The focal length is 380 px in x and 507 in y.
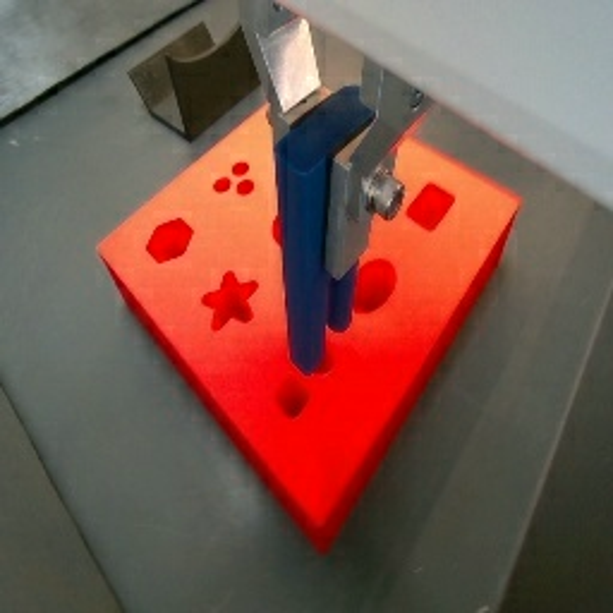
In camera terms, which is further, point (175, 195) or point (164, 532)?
point (175, 195)

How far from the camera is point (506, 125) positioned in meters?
0.062

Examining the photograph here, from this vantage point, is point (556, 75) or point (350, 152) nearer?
point (556, 75)

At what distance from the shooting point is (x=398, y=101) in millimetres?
93

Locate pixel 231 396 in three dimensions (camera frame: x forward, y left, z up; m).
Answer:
(0.217, 0.039, -0.038)

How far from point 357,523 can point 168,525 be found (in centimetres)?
11.8

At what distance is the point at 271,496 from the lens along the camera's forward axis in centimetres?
23.7

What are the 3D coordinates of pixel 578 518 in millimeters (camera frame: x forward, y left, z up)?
(187, -141, -79)

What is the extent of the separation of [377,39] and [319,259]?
71mm

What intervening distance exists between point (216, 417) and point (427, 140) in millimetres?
304

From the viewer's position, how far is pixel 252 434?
0.206 metres

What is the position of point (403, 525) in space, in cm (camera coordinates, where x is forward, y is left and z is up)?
(22.3, -6.2, -9.7)

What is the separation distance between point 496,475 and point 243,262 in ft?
0.641

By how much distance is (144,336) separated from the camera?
30.4 centimetres

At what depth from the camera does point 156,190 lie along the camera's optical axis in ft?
1.287

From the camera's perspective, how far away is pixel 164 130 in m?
0.445

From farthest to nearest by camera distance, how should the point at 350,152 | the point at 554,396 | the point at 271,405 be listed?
the point at 554,396
the point at 271,405
the point at 350,152

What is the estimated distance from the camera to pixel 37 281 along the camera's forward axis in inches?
13.53

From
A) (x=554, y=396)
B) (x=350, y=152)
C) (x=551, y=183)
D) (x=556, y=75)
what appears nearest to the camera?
(x=556, y=75)

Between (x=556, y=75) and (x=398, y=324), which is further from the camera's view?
(x=398, y=324)

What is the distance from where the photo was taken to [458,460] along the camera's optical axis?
238mm

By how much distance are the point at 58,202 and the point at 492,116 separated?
0.446m

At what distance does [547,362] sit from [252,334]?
0.208 m
